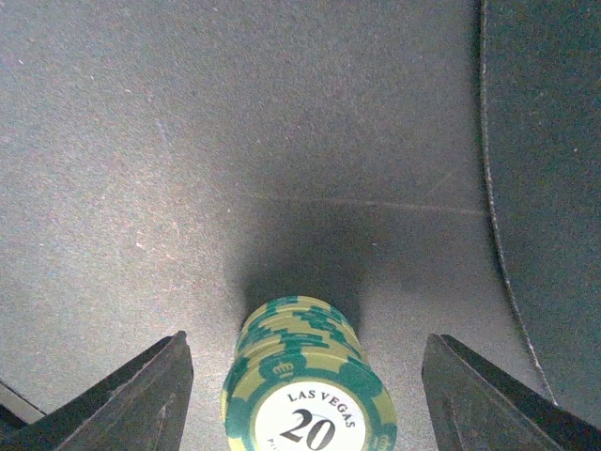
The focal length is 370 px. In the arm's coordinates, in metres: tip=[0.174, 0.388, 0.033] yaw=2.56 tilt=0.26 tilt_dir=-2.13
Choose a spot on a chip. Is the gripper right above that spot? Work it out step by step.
Chip: pixel (303, 390)
Where the gripper would land: (307, 354)
Error right in the image ≈ -0.001 m
Error up in the image ≈ 0.001 m
Image right, in the arm's axes = (cos(yaw), sin(yaw)) = (cos(2.56), sin(2.56)) = (-0.836, 0.549)
Image up, in the arm's axes = (-sin(yaw), cos(yaw)) = (-0.549, -0.836)
Move = error right · image right + error up · image up = -0.001 · (-0.836, 0.549) + 0.001 · (-0.549, -0.836) = (0.000, -0.001) m
Target = tip + move = (0.174, 0.388) + (0.000, -0.001) = (0.174, 0.387) m
Length of the move = √(0.000² + (-0.001)²) = 0.001 m
Lined up (within 0.02 m)? 0.001 < 0.02, so yes
